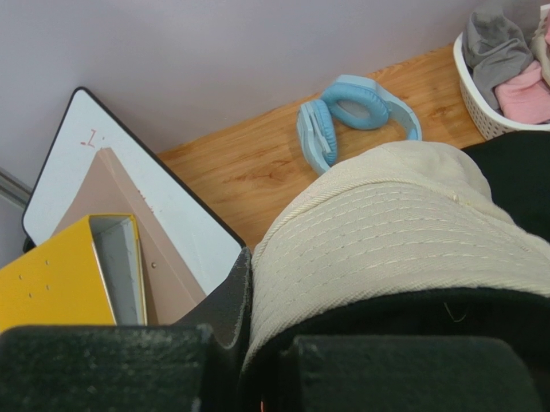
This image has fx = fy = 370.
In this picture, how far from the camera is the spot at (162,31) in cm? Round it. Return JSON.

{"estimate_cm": 56}

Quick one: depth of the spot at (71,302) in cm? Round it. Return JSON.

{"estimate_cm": 47}

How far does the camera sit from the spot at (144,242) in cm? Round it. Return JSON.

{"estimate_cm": 49}

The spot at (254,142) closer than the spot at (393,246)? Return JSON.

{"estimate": false}

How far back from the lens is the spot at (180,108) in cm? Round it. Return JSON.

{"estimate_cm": 69}

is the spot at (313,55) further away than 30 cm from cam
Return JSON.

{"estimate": true}

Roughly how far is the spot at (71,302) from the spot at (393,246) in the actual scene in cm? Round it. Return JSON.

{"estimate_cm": 49}

